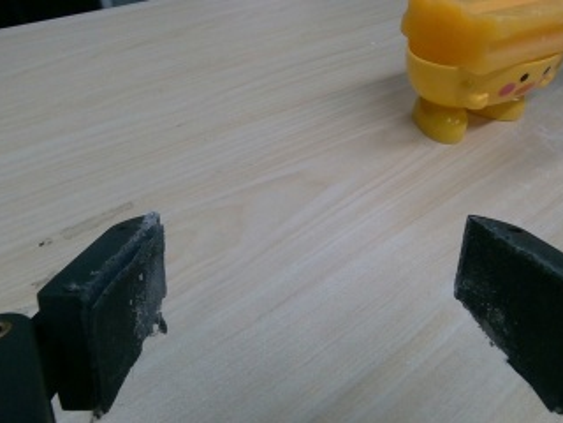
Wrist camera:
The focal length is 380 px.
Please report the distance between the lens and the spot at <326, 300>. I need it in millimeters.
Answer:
About 183mm
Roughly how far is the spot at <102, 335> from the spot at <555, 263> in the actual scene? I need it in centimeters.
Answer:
About 8.4cm
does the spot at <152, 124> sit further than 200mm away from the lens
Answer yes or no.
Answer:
Yes
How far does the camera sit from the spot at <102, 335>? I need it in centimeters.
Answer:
About 6.5cm
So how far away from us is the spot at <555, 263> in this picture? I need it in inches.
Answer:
About 2.9in
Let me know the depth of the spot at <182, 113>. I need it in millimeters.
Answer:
About 283mm
